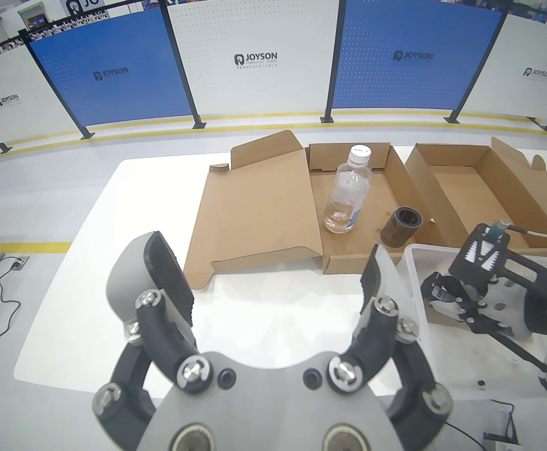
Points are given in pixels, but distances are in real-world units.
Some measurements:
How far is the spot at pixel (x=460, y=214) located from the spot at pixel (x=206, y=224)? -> 58.4 cm.
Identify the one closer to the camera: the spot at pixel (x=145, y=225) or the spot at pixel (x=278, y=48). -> The spot at pixel (x=145, y=225).
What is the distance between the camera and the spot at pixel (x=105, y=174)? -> 186.3 cm.
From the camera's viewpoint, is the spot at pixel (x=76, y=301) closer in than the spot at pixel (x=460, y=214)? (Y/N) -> Y.
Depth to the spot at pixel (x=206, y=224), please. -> 46.2 cm.
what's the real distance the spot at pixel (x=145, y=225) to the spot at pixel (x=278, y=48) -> 218.3 cm.
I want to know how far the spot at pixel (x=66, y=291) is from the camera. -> 39.4 cm.
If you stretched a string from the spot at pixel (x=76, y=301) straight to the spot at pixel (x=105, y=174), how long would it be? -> 200.7 cm.
